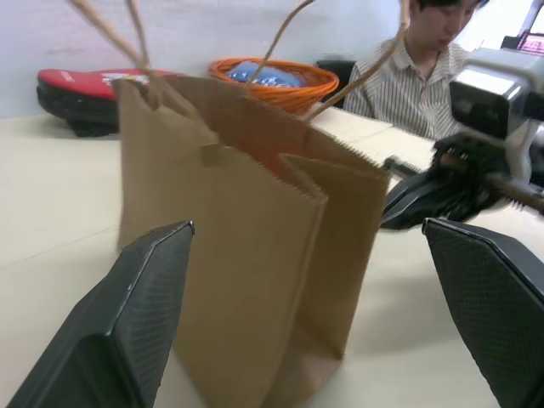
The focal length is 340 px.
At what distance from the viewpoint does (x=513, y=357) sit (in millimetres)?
65

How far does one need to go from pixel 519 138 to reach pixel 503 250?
0.637 ft

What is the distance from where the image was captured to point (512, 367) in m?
0.065

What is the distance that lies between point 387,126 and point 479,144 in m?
0.637

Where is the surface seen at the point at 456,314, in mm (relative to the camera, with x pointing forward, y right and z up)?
(84, 47, -29)

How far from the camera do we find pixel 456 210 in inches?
9.52

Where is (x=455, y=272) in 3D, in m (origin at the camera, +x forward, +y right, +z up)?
(0.085, 0.047, -0.018)

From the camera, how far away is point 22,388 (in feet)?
0.165

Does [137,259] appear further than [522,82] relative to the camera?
No

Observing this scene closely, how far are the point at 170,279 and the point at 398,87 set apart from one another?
37.98 inches

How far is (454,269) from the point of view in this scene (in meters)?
0.085

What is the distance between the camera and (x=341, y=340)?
0.764ft

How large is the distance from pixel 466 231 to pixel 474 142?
0.612 ft

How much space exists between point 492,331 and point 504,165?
0.200 meters

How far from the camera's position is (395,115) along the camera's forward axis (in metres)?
0.918

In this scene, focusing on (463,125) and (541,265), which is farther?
(463,125)

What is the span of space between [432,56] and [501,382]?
3.336 feet

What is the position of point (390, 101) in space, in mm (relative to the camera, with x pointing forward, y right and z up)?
(912, 328, 277)

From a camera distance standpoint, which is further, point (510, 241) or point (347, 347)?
point (347, 347)

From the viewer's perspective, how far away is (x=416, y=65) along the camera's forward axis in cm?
90.6

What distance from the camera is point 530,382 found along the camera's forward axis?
6.1 centimetres
